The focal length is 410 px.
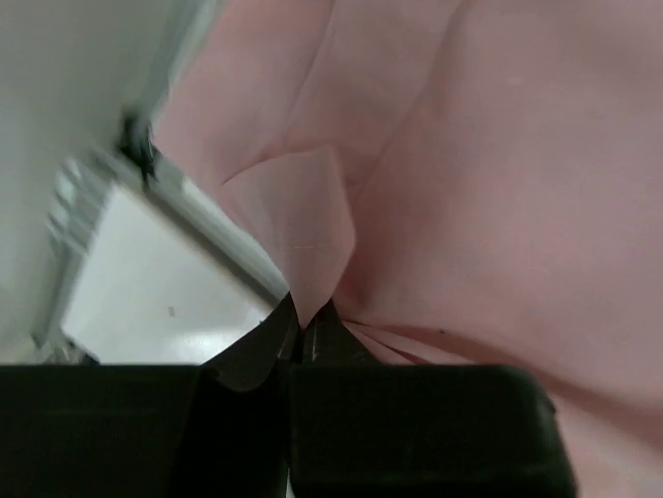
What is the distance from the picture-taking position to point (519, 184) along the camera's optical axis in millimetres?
150

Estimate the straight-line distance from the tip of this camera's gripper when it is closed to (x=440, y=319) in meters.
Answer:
0.06

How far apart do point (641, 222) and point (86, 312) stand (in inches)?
15.14

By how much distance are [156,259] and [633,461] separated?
270 millimetres

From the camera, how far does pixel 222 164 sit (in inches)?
7.07

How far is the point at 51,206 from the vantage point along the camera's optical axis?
28.3cm

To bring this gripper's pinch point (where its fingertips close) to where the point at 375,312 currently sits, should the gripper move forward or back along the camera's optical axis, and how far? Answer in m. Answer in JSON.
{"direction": "forward", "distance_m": 0.040}

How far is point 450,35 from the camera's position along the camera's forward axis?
13.7 cm

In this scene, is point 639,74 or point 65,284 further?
point 65,284

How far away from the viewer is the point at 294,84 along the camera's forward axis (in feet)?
0.52

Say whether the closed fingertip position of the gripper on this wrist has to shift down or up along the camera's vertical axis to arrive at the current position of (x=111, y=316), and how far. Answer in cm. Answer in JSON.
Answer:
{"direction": "down", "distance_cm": 3.6}

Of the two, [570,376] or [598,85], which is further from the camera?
[570,376]

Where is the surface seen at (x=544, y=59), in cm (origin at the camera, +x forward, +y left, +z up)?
(13.1, -7.2, 6.3)

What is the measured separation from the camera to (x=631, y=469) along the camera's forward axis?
0.17 m

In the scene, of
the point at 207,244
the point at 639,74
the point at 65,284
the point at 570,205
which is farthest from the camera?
the point at 65,284

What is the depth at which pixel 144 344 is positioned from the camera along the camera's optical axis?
0.34m

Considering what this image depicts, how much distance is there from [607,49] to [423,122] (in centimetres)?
5.9

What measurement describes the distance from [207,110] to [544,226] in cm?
14.5

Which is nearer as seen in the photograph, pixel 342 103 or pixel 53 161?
pixel 342 103

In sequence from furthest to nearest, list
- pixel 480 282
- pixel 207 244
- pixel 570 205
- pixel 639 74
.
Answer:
pixel 207 244
pixel 480 282
pixel 570 205
pixel 639 74

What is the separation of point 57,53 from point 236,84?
0.11 m

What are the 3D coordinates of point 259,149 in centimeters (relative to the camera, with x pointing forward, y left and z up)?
(17.3, 2.7, 4.4)

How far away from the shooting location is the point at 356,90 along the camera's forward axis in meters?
0.16

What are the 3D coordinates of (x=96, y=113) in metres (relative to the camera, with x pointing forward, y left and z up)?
(0.242, 0.136, 0.084)

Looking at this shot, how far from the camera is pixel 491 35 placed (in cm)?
13.2

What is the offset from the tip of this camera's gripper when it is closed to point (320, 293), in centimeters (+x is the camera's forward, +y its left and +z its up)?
(-1.8, -0.4, 0.4)
